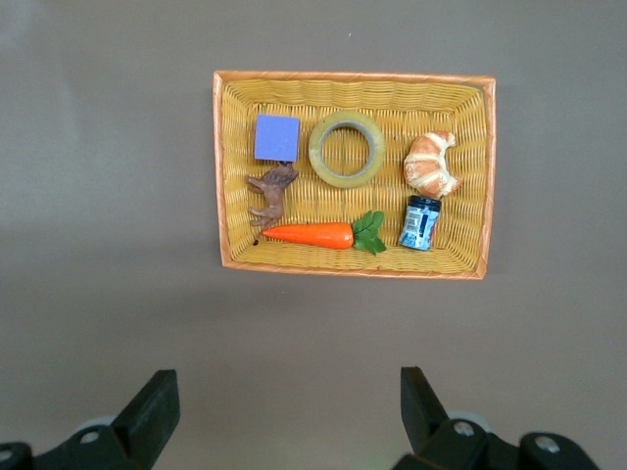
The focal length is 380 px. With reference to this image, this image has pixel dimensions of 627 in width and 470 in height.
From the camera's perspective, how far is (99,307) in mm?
650

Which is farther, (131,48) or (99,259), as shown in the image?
(99,259)

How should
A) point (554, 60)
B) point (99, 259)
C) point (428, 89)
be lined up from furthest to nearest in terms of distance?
point (99, 259)
point (554, 60)
point (428, 89)

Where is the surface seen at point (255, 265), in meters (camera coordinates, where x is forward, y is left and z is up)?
(0.563, 0.090, -0.043)

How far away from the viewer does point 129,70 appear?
595 millimetres

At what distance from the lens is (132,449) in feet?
0.369

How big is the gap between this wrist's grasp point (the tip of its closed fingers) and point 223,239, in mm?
417

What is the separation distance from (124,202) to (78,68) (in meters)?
0.222

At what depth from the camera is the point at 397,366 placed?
0.642 metres

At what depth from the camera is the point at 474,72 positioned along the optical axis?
0.574 meters

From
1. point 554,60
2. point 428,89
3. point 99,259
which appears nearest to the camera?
point 428,89

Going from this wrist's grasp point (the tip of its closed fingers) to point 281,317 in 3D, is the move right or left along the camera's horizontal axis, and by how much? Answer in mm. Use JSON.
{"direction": "left", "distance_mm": 47}

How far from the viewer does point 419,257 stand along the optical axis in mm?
587

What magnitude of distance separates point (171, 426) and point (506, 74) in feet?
2.085

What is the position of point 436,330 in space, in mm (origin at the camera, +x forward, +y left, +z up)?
(631, -201, -157)

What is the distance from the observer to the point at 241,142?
57.7 cm

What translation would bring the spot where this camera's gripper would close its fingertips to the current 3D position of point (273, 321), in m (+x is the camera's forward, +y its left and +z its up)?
(0.476, 0.060, -0.084)

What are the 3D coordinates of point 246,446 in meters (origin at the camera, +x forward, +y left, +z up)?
(0.674, 0.124, -0.377)

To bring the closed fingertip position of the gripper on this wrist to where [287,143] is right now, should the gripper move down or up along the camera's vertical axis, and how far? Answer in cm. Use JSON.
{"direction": "up", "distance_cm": 19.1}

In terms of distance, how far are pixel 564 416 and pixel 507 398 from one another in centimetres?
10.3

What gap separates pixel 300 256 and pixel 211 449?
1.323ft

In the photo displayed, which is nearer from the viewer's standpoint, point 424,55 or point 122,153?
point 424,55

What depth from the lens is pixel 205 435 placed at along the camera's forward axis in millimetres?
674

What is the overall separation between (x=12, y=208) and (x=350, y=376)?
639 millimetres

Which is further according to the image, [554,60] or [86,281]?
[86,281]

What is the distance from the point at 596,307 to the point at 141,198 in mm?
768

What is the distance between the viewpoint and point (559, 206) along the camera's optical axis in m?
0.595
